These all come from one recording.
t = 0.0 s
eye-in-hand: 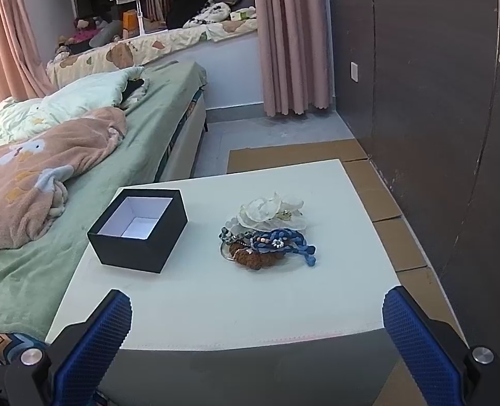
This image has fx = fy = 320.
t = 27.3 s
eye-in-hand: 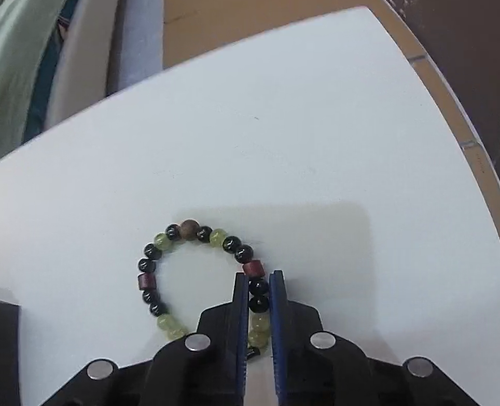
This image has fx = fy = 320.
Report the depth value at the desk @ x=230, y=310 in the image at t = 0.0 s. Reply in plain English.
It's about 35.5 centimeters away.
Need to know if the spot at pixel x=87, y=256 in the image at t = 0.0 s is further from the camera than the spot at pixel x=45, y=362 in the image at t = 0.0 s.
yes
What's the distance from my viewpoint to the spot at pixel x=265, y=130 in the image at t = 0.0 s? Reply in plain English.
It's roughly 187.7 centimeters from the lens.
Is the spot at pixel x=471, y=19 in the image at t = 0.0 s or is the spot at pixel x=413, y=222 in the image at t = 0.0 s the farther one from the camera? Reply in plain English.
The spot at pixel x=413, y=222 in the image at t = 0.0 s is farther.
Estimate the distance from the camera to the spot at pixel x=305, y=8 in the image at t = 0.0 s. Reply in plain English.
Around 157.2 centimeters.
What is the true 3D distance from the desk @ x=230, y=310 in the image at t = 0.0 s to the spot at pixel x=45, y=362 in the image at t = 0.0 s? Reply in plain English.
That's roughly 30.3 centimeters.
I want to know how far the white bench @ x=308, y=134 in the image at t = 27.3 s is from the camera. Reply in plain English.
15.2 centimeters.
